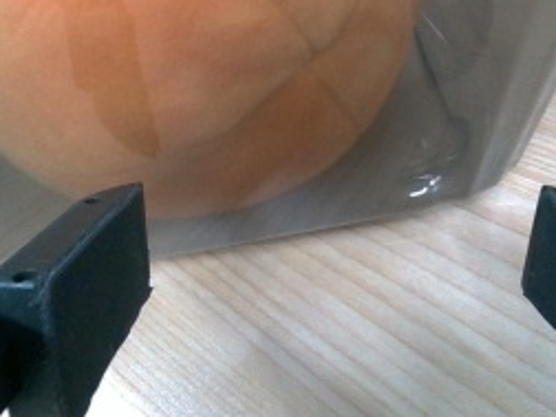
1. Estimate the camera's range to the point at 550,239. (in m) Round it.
0.09
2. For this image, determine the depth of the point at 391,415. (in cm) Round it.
11
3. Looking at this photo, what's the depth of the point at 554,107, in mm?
149
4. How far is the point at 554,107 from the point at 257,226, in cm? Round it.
10
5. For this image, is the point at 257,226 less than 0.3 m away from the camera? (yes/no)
yes
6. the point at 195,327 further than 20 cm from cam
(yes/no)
no
